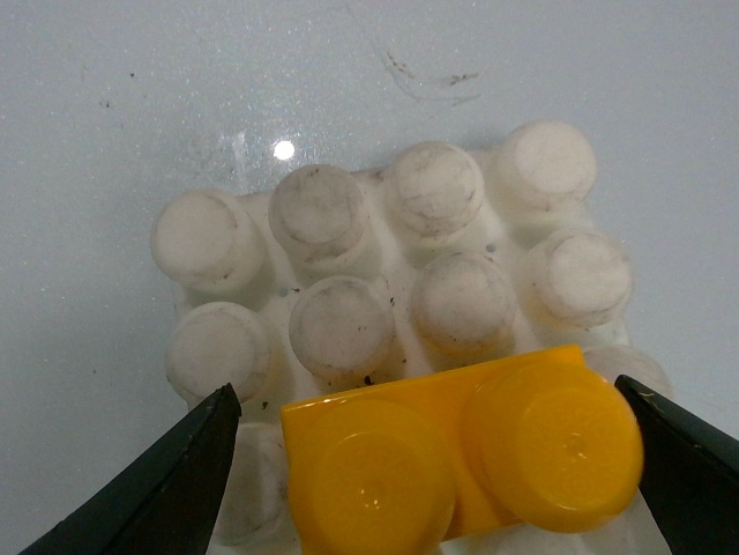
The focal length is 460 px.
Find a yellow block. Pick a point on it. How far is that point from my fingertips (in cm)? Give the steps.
Where the fingertips would meet: at (409, 381), depth ≈ 10.2 cm
Yellow block: at (462, 457), depth ≈ 8.6 cm
Ahead = object depth − fingertip depth = 8.6 − 10.2 = -1.6 cm
Right of the fingertips ≈ 0.9 cm
Down from the fingertips ≈ 1.1 cm
Straight-line distance = √(ahead² + right² + down²) = √((-1.6)² + 0.9² + 1.1²) = 2.1 cm
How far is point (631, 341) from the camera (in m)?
0.138
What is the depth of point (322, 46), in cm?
16.3
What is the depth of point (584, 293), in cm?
11.3
